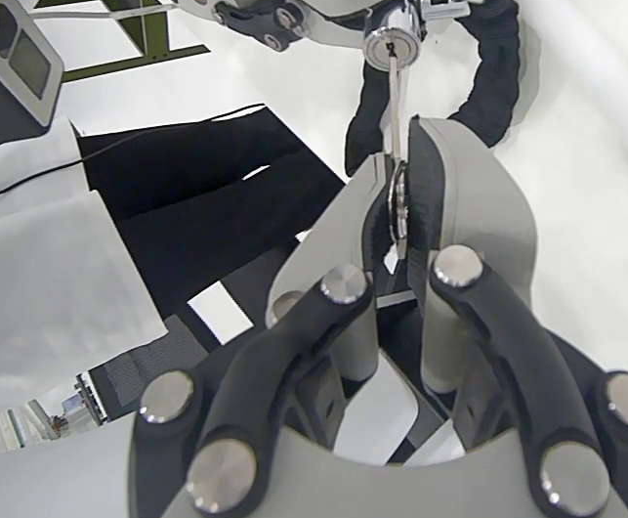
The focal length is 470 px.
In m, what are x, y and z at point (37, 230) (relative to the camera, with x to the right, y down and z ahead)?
(-0.339, -0.041, 0.653)

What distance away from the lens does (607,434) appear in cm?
6.5

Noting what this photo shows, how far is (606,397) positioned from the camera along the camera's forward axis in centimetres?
6.8

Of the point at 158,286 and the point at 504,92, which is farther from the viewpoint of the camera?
the point at 158,286

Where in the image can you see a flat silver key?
(397,108)

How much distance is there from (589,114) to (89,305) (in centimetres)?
66.0

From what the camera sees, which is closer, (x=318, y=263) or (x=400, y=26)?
(x=318, y=263)

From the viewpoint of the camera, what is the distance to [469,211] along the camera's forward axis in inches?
3.91

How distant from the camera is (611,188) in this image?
0.212 m

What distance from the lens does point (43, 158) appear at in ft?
2.231

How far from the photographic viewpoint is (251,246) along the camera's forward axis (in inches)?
31.52

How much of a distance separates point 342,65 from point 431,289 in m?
0.300

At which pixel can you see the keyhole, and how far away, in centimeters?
(392, 46), 13.7 centimeters

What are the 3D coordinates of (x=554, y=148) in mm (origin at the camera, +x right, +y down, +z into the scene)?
(126, -57, 228)

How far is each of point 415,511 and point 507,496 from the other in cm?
1.1

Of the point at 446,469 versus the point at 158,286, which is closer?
the point at 446,469

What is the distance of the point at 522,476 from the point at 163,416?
0.168ft

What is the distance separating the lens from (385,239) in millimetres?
114

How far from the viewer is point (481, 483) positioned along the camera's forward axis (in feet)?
0.203
